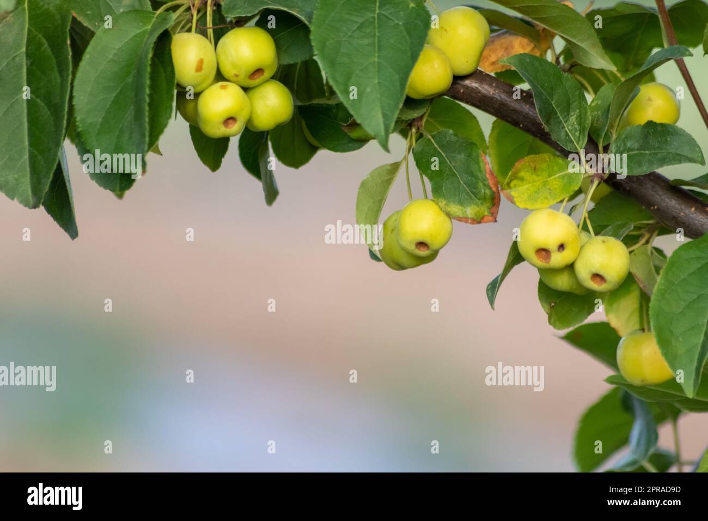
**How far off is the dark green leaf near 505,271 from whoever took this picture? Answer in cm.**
48.1 cm.

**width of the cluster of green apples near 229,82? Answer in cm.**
4.7 cm.

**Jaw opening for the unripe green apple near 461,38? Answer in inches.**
1.0 in.

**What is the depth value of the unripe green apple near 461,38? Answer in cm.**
46.0 cm.

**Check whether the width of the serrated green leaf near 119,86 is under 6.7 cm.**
Yep.

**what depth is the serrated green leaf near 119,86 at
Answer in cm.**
43.3 cm.

